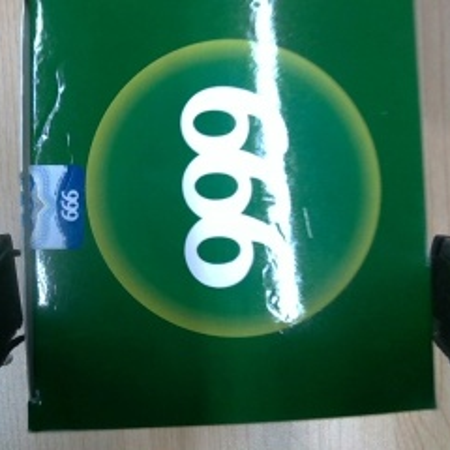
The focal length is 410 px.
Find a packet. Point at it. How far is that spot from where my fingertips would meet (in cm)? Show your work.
Where the fingertips would meet: pixel (217, 248), depth ~ 11.2 cm
Packet: pixel (227, 259), depth ~ 7.7 cm
Forward = object depth - fingertip depth = 7.7 - 11.2 = -3.5 cm
Right of the fingertips ~ -0.1 cm
Down from the fingertips ~ 0.0 cm
Straight-line distance = sqrt(forward**2 + right**2 + down**2) = sqrt((-3.5)**2 + (-0.1)**2 + 0.0**2) = 3.5 cm
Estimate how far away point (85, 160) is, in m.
0.08
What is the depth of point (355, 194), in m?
0.08
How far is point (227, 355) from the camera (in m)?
0.08
